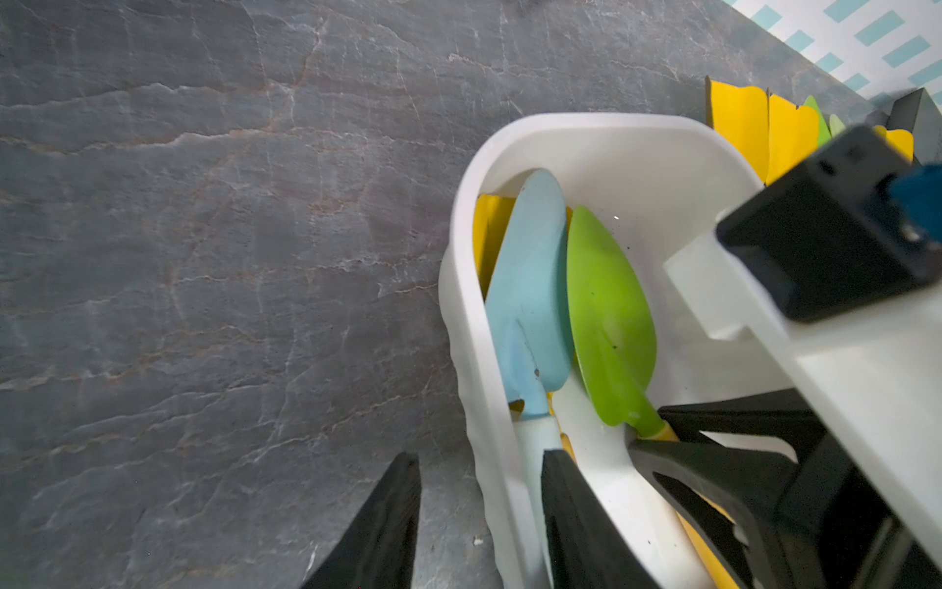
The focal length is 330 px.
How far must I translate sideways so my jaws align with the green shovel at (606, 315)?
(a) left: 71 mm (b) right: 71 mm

(b) right: 71 mm

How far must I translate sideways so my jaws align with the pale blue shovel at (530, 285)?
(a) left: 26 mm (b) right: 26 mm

(b) right: 26 mm

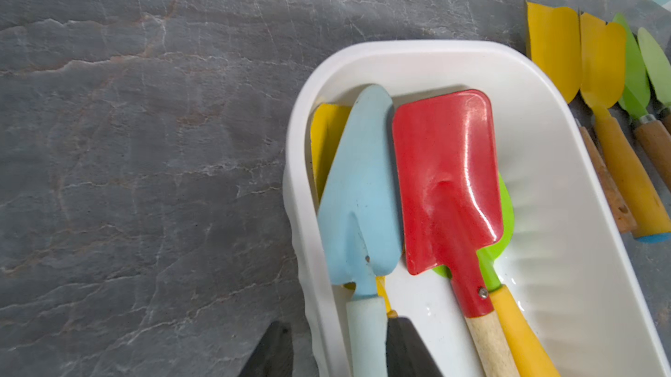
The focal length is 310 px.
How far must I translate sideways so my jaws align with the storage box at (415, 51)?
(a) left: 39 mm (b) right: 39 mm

(b) right: 39 mm

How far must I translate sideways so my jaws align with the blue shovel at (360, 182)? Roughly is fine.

Right: 14 mm

